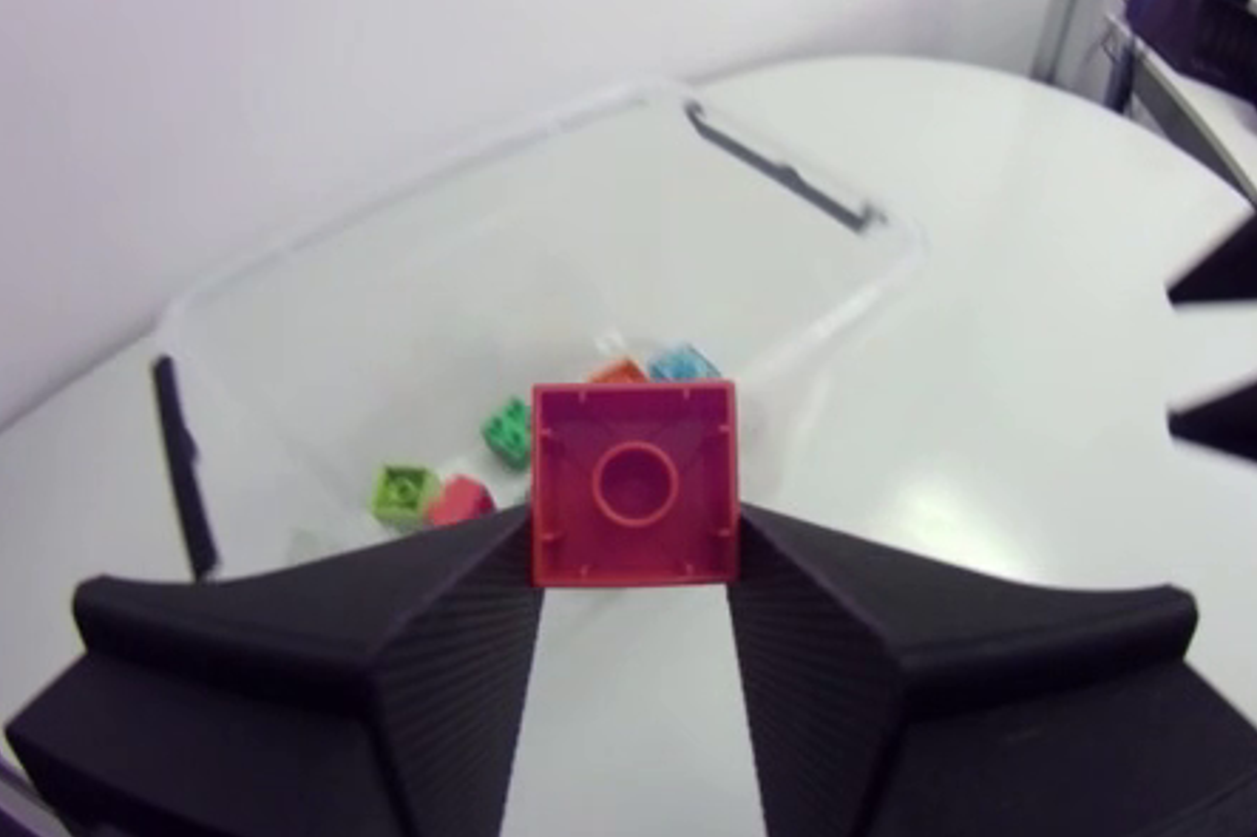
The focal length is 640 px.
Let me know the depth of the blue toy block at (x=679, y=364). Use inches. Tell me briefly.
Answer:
Roughly 15.2in.
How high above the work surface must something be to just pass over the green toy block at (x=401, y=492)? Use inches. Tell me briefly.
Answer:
It reaches 1.0in.
